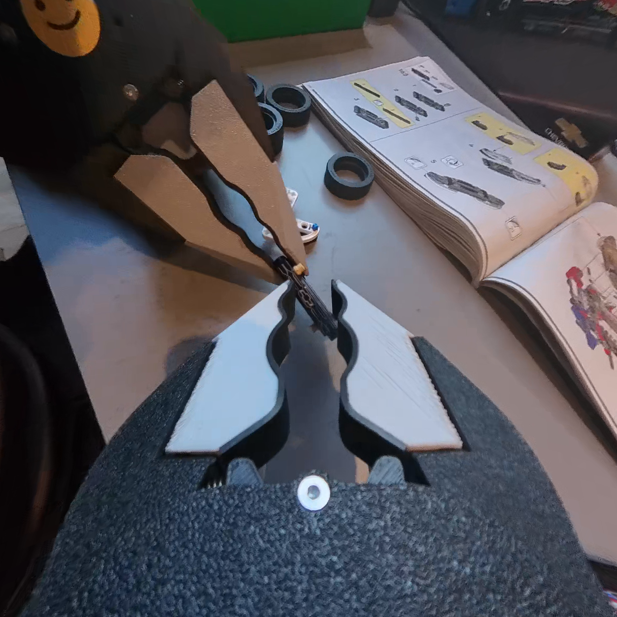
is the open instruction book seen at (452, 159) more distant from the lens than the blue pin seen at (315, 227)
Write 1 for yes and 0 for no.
1
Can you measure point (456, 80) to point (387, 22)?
132mm.
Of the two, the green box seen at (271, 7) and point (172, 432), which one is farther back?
The green box seen at (271, 7).
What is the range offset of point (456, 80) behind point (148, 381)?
184mm.
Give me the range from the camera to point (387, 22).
384mm.
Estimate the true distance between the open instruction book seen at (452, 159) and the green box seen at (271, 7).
249mm.
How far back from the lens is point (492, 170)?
252mm.
